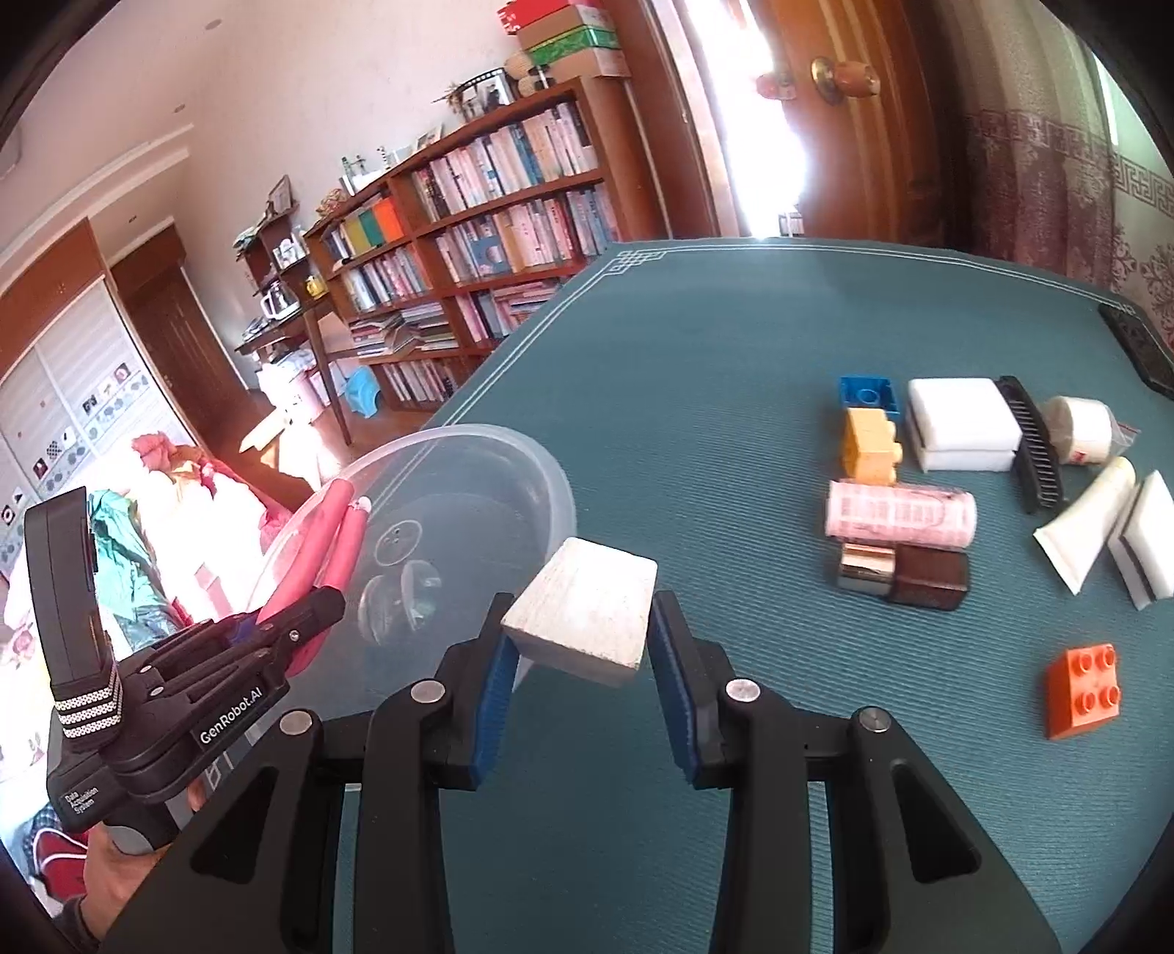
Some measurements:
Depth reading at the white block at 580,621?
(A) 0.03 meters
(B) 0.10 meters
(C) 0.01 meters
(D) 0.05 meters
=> B
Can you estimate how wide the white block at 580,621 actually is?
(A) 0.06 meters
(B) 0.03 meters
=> B
